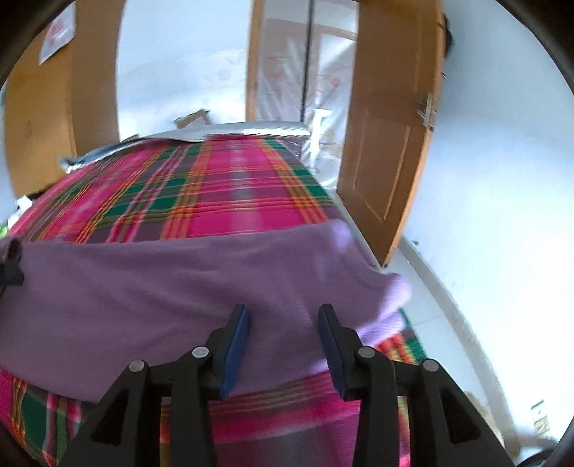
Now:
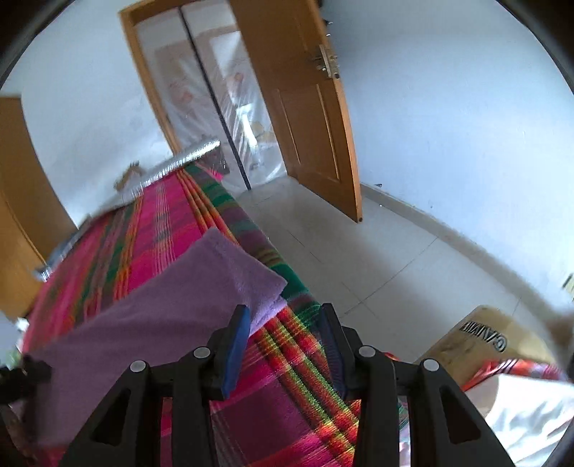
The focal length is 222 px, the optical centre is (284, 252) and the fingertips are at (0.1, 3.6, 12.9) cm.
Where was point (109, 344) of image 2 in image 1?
[140, 284]
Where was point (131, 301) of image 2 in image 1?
[201, 250]
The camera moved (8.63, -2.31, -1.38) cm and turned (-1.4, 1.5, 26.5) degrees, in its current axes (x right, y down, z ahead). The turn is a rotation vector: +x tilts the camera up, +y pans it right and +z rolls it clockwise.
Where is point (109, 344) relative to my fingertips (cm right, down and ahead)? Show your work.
In image 1: (140, 284)
Lens distortion: too large to triangulate
Depth by eye ≈ 14.8 cm
Right of the camera ≈ -16.9 cm
Down from the camera ≈ 8.8 cm
From the fingertips = (right, down, depth) − fingertips = (-16.9, 8.8, 14.8) − (0.1, 3.6, 12.9) = (-17.0, 5.2, 1.9) cm
Between the fingers? no
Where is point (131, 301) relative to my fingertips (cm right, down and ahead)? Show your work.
In image 1: (201, 250)
Lens distortion: too large to triangulate
Depth by eye ≈ 18.4 cm
Right of the camera ≈ -15.8 cm
Down from the camera ≈ 5.1 cm
From the fingertips = (right, down, depth) − fingertips = (-15.8, 5.1, 18.4) − (0.1, 3.6, 12.9) = (-15.9, 1.5, 5.5) cm
Between the fingers? no
